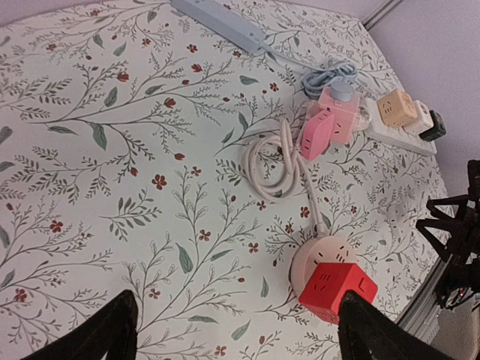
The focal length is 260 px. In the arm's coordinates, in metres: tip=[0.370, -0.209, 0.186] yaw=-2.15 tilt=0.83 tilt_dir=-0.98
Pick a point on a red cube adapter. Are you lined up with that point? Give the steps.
Red cube adapter: pixel (332, 279)
Where the gripper would land, going straight down: (170, 274)
Error right in the picture ≈ 0.161 m
Error up in the picture ≈ -0.008 m
Picture right, in the arm's axes = (cos(yaw), sin(yaw)) = (cos(-2.15), sin(-2.15)) = (-0.547, -0.837)
Picture up, in the arm's axes = (-sin(yaw), cos(yaw)) = (0.837, -0.547)
Move = error right × picture right + error up × picture up = 0.161 × (-0.547, -0.837) + (-0.008) × (0.837, -0.547) = (-0.095, -0.130) m
New position = tip + move = (0.370, -0.209) + (-0.095, -0.130) = (0.275, -0.339) m
Length of the move = √((-0.095)² + (-0.130)²) = 0.161 m
Lined up (within 0.02 m)? 0.161 ≥ 0.02, so no
